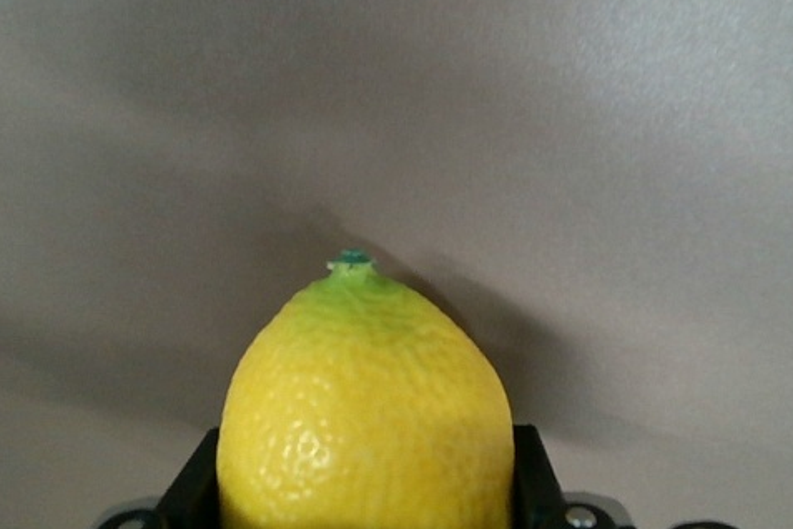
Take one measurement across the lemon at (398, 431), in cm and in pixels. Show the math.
True size: about 5.8 cm
Edges: (220, 431), (511, 431)
Size in pixels = 511 - 220 = 291 px
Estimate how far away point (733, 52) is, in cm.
13.4
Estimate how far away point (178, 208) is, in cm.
15.4
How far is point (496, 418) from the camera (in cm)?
13.0
